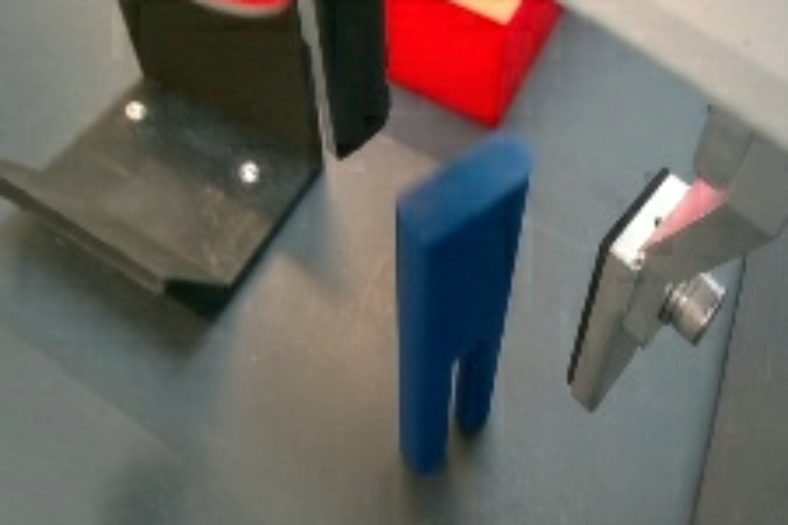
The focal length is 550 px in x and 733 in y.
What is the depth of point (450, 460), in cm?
21.8
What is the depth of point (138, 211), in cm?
26.2
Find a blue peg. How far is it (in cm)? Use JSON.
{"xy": [460, 232], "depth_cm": 13.9}
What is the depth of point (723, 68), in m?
0.07
